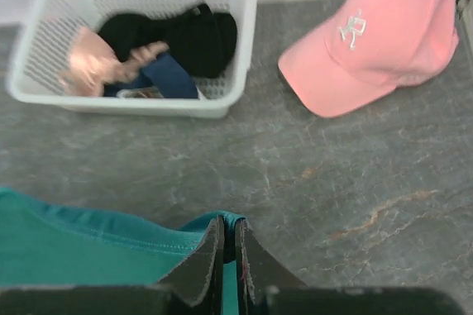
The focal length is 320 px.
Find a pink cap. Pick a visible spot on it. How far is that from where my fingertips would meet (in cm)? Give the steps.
Where the fingertips would meet: at (230, 227), depth ≈ 14.9 cm
Pink cap: at (391, 38), depth ≈ 43.6 cm
Ahead = object depth - fingertip depth = 43.6 - 14.9 = 28.7 cm
Right of the fingertips ≈ 21.5 cm
Down from the fingertips ≈ -21.6 cm
Total distance = √(ahead² + right² + down²) = √(28.7² + 21.5² + (-21.6)²) = 41.9 cm
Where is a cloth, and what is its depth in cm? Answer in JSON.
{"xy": [200, 35], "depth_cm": 52.5}
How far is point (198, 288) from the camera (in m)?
0.07
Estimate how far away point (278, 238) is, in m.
0.47
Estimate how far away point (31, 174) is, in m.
0.54
